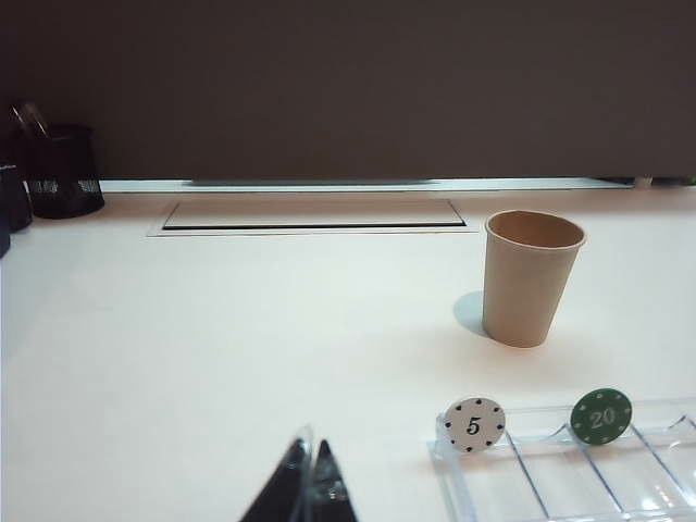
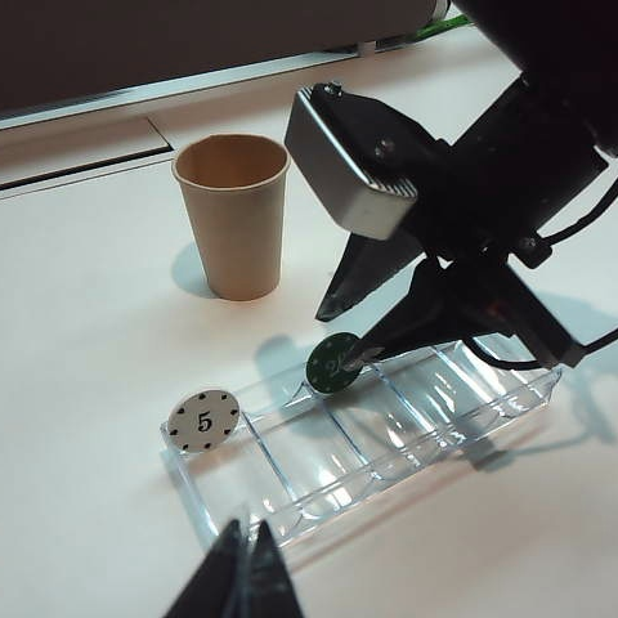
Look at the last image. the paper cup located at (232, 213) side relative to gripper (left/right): left
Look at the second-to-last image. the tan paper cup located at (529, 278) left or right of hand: right
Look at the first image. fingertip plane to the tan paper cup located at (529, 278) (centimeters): 24.8
